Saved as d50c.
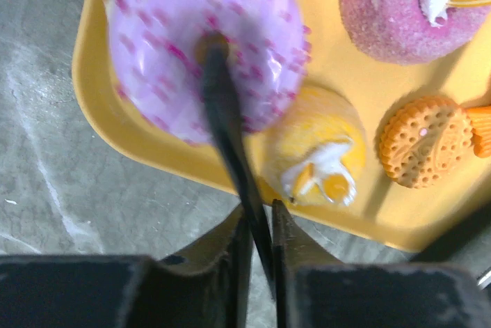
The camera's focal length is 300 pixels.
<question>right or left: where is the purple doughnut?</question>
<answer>left</answer>
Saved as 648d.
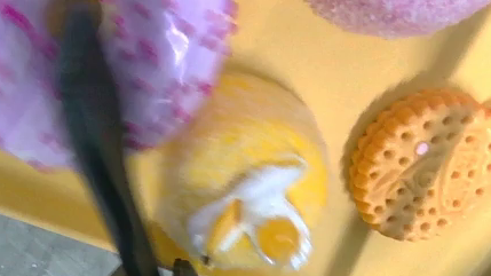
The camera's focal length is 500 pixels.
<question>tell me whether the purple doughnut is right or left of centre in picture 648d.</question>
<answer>left</answer>
